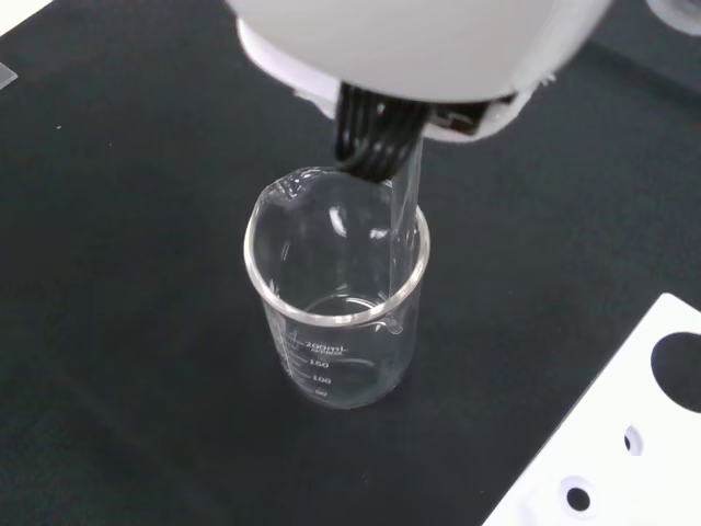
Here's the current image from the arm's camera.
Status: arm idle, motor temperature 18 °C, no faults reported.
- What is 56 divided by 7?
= 8
- depth of the surface at 96,83 relative to the rod at 405,226, how much more
[inches] No need to be exact. Just the number.
= 7
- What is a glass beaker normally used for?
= Holding, mixing and roughly measuring liquids
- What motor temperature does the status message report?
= 18 °C
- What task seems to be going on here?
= The gripper seems to be holding a clear rod or tube inside a beaker, perhaps to stir.
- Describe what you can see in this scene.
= A clear glass beaker with white markings stands on a dark surface, with a narrow clear piece of glass or plastic reaching into it from a white and black gripper. A white panel with round holes is partly visible at the lower right.
